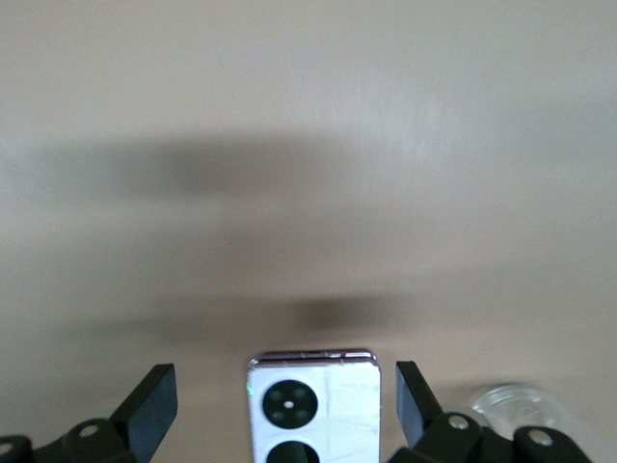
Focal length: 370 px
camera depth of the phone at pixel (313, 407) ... 21.2cm
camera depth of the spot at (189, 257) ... 20.6cm
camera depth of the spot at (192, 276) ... 20.8cm
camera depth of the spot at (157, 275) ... 20.8cm
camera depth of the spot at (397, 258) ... 20.8cm
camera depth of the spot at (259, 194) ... 19.9cm
